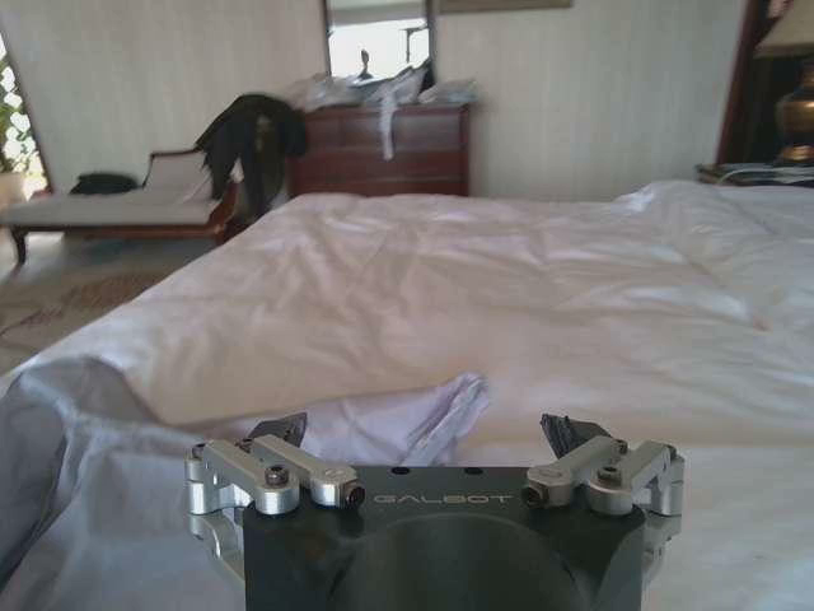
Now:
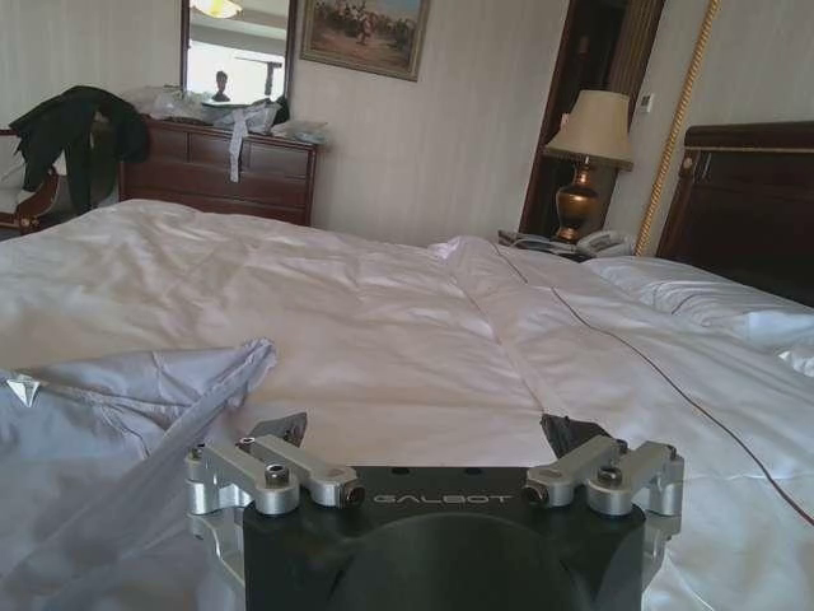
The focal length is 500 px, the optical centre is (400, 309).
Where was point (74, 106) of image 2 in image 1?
[241, 115]
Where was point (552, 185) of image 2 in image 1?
[762, 94]
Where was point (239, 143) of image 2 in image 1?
[389, 118]
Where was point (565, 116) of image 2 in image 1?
[776, 2]
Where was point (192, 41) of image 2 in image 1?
[333, 26]
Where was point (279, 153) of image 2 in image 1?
[429, 121]
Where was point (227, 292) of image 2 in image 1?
[405, 291]
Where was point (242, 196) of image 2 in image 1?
[398, 173]
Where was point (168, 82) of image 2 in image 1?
[316, 71]
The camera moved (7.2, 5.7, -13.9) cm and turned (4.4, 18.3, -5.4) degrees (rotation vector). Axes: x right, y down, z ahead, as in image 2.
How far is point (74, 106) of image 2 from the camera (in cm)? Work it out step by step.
Match in image 1: (241, 115)
Lens distortion: small
Corrected for the turn = (241, 115) rotated by (-4.4, -18.3, 5.4) degrees = (68, 106)
Shift in x = 68 - 74 = -6 px, too small to triangulate
Depth by eye ≈ 259.9 cm
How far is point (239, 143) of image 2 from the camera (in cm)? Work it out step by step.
Match in image 1: (389, 118)
Lens distortion: small
Corrected for the turn = (389, 118) rotated by (-4.4, -18.3, 5.4) degrees = (242, 144)
Shift in x = 242 - 239 = 3 px, too small to triangulate
Depth by eye ≈ 297.5 cm
